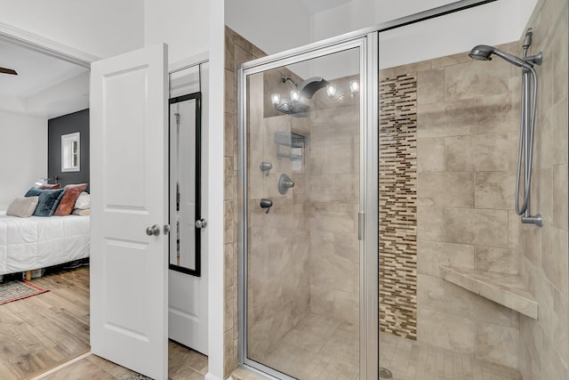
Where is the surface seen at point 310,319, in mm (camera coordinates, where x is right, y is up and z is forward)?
(152, -754, 1764)

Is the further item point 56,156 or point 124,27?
point 56,156

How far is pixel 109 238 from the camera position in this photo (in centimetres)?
193

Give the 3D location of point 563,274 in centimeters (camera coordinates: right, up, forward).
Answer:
(101, -31, 110)

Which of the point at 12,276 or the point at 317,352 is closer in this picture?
the point at 317,352

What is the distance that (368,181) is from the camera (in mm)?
1416

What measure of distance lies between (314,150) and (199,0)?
1390mm

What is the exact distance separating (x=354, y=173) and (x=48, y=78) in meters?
5.15

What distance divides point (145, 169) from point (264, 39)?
1.14 meters

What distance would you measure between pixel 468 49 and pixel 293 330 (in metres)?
2.05

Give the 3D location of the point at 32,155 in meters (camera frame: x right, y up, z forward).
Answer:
(-5.06, 0.70, 6.09)

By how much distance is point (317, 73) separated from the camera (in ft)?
5.20

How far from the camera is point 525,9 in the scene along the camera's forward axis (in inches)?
68.0

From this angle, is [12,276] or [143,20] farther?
[12,276]

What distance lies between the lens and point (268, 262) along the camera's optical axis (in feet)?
5.86

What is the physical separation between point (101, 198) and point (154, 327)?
0.88m

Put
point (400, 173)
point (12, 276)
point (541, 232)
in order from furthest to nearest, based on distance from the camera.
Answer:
point (12, 276)
point (400, 173)
point (541, 232)

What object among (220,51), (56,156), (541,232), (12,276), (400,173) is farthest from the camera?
(56,156)

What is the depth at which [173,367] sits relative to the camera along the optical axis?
1.88 m

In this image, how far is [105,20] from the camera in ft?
7.10

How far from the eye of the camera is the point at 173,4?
7.18ft

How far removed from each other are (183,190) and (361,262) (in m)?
1.29

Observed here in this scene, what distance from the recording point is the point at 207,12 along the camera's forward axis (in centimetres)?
204
